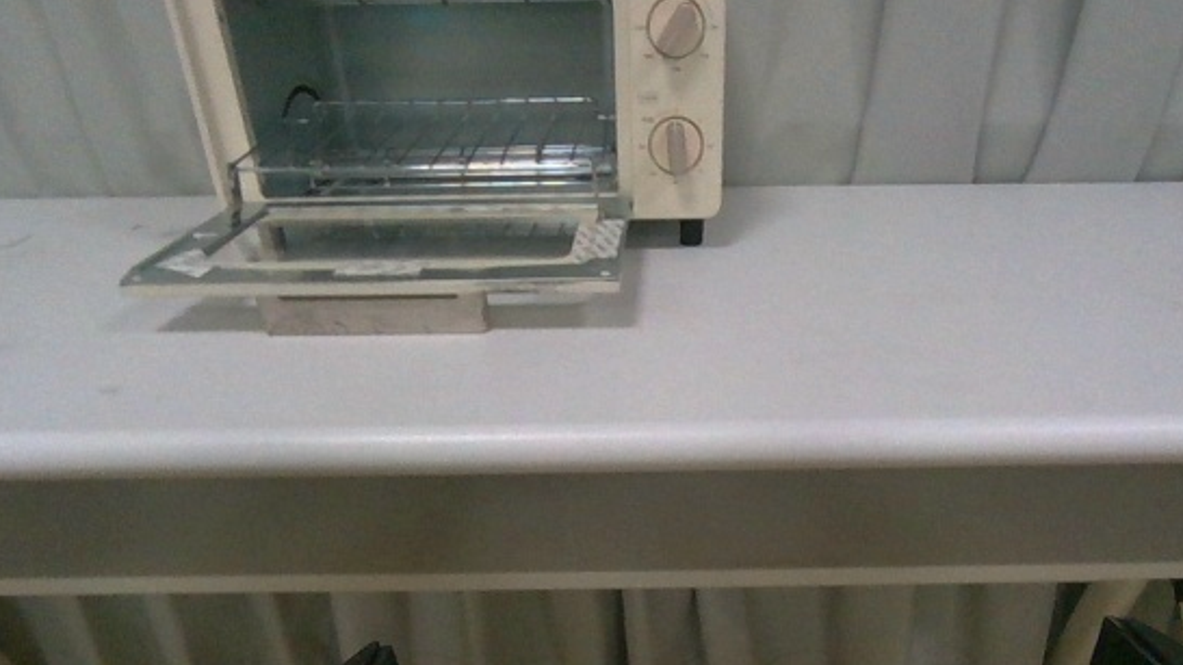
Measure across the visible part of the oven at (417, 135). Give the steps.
True span ≈ 39.8 cm
Endpoints: (202, 138), (722, 131)
Apparent span = √((722 - 202)² + (138 - 131)²) = 520 px
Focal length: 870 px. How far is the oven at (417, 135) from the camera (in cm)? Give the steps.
Distance from the camera = focal length · true span / apparent span = 870 · 39.8 / 520 = 66.6 cm
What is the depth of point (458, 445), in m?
0.441
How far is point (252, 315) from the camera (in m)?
0.562
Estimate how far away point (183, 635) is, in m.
0.951
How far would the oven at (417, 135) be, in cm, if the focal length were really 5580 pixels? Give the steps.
Distance from the camera = focal length · true span / apparent span = 5580 · 39.8 / 520 = 427.1 cm
